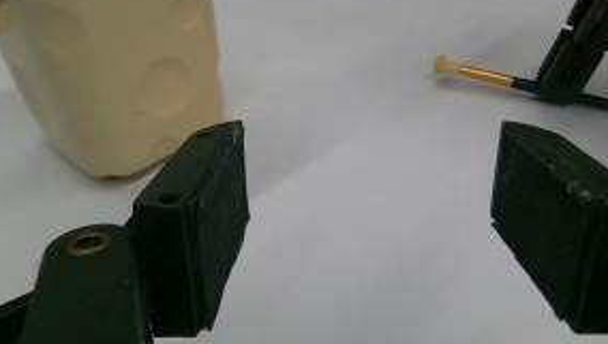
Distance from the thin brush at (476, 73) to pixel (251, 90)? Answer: 148 mm.
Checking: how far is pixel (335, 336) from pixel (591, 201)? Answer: 125 mm.
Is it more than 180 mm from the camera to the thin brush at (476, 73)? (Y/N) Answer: Y.
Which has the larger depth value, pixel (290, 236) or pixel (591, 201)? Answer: Pixel (290, 236).
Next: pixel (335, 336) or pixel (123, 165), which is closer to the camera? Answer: Pixel (335, 336).
